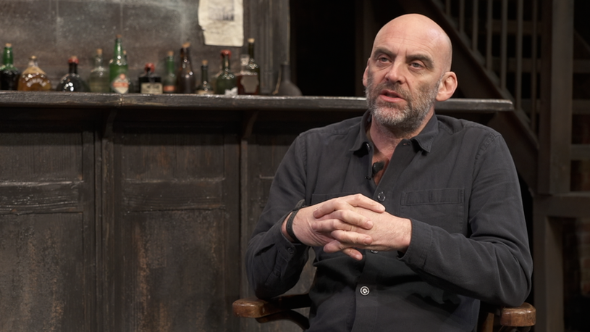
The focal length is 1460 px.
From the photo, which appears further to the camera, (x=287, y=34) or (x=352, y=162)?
(x=287, y=34)

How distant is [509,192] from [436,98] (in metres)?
0.52

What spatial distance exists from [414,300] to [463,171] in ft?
1.19

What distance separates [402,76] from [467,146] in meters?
0.25

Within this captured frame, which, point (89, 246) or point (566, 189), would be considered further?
point (566, 189)

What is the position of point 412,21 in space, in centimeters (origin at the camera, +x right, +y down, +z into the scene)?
(31, -38, 388)

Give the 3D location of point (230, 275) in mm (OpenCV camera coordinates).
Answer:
(-269, 458, 6098)

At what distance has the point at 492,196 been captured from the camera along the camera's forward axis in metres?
3.60

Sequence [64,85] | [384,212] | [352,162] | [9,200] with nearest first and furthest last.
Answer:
[384,212] → [352,162] → [9,200] → [64,85]

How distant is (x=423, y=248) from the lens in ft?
10.7

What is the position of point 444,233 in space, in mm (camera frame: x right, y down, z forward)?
(344, 155, 3354)

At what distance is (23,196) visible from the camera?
17.8 ft

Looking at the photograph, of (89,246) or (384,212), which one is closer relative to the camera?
(384,212)

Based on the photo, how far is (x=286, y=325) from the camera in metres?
6.26

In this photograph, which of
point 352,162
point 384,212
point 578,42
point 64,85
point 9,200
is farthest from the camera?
point 578,42

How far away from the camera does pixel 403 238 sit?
329cm

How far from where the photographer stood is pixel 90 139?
563cm

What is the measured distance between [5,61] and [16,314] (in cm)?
165

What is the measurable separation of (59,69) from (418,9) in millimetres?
3411

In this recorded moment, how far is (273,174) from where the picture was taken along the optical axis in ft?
20.5

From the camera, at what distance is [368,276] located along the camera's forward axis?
3665 millimetres

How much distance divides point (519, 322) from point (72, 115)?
8.34 feet

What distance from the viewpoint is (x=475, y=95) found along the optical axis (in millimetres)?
8709
